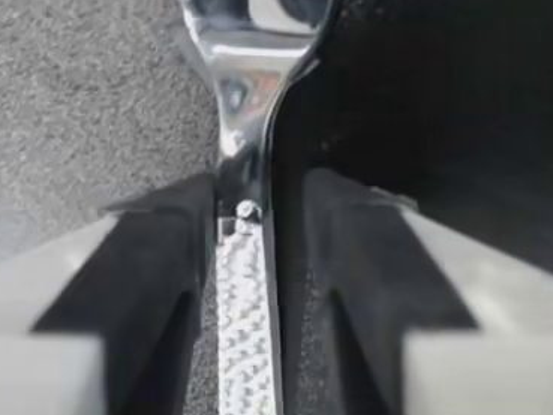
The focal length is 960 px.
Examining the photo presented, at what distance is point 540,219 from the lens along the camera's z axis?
142 millimetres

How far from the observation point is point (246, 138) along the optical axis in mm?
137

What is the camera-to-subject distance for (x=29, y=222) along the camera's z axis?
164 millimetres

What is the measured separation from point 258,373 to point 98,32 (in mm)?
60

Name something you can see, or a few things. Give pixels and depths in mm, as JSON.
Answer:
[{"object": "fork", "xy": [251, 51], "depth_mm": 131}]

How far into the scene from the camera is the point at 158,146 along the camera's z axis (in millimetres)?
151

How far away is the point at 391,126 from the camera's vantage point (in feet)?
0.463

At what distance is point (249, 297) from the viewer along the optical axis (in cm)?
15.0

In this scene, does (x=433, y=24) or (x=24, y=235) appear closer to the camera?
(x=433, y=24)

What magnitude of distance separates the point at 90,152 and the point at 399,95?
0.051 m

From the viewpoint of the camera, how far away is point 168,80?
0.478 ft

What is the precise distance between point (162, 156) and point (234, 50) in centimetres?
2.7

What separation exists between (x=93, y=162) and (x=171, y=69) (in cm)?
2.2

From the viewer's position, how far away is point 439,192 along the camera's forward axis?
144 mm

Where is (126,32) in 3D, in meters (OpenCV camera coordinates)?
(-0.023, -0.027, 0.144)

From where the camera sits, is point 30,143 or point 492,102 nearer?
point 492,102

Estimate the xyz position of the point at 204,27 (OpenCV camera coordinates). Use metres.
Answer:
(-0.010, -0.025, 0.131)

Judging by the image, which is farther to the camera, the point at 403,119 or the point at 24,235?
the point at 24,235
